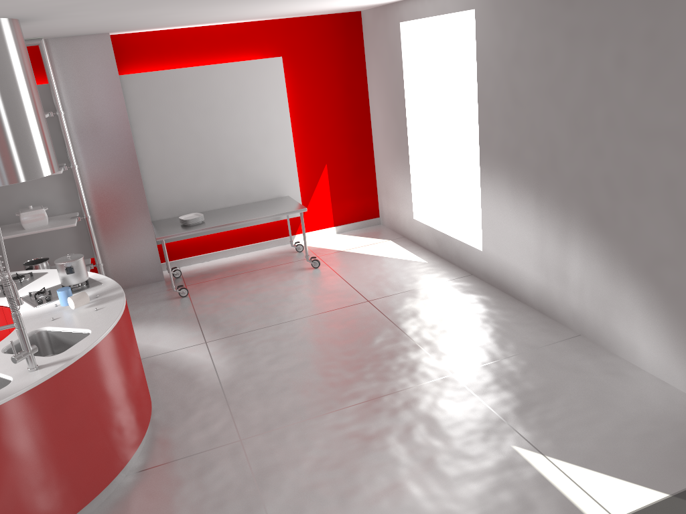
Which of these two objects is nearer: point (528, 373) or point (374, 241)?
point (528, 373)

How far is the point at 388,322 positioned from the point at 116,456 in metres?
2.42

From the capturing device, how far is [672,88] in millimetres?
3286

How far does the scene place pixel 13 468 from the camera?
9.15 feet

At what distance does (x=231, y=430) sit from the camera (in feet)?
12.5

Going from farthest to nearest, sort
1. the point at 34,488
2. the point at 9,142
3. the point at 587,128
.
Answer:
the point at 587,128 > the point at 9,142 > the point at 34,488

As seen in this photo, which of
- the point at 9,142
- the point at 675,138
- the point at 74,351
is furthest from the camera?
the point at 9,142

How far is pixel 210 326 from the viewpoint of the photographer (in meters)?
5.34

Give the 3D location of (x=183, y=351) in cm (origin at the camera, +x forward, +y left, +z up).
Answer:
(492, 132, -79)

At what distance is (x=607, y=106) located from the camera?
148 inches

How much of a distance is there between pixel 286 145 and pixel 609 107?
382 centimetres

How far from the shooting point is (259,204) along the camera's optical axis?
6613 mm

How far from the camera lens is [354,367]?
4.38m

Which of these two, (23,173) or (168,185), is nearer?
(23,173)

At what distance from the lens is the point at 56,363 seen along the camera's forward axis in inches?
118

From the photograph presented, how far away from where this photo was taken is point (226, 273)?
21.7ft

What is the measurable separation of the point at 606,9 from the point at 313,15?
3905mm

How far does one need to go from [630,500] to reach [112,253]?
5316mm

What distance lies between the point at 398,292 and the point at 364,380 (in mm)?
1557

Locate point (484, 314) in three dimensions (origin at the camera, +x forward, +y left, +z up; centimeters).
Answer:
(496, -118, -48)

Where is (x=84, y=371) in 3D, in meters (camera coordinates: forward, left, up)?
(3.10, 1.35, -0.60)

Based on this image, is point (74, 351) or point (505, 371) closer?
point (74, 351)

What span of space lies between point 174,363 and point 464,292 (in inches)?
103
